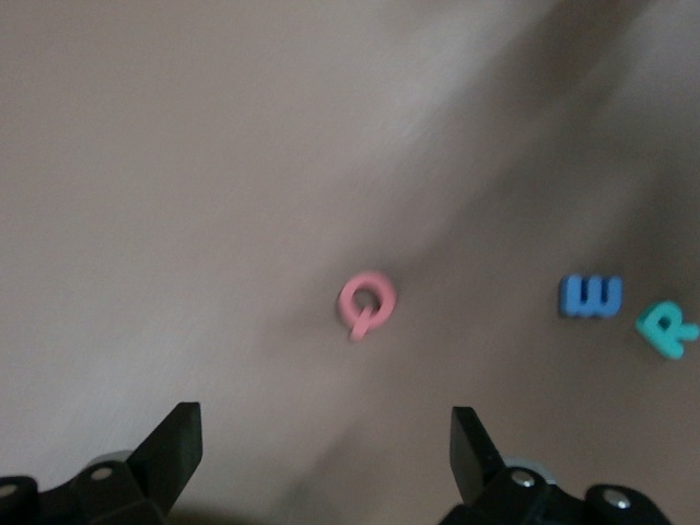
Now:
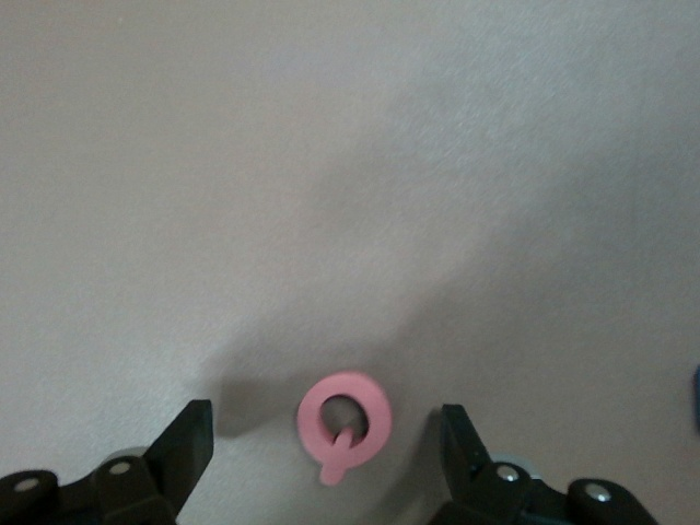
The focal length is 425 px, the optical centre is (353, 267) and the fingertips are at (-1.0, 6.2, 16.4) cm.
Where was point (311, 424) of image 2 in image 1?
[347, 303]
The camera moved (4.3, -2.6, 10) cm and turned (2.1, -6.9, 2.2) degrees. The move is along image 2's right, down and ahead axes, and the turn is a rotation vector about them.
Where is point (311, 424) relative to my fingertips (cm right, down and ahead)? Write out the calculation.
Match in image 1: (347, 303)
Lens distortion: small
Corrected for the turn = (347, 303) rotated by (-2.1, 6.9, -2.2) degrees = (400, 318)
Shift in y = 318 - 424 = -106 px
Pixels from centre = 318 - 267 = 51 px
Depth = (focal length * move down - pixels from centre * move ahead) / shift = (425 * (-2.6) - 51 * 10) / (-106) = (-1105 - 510) / (-106) = -1615 / (-106) = 15.2 cm
Right of the camera = (x - centre x) * depth / focal length = (311 - 353) * 15.2 / 425 = -1.5 cm
Down from the camera = (y - centre y) * depth / focal length = (424 - 267) * 15.2 / 425 = 5.6 cm
Offset = (right, down, depth) - fingertips = (-1.5, 5.6, 15.2) - (-1.0, 6.2, 16.4) = (-0.5, -0.6, -1.2) cm
Between the fingers? yes
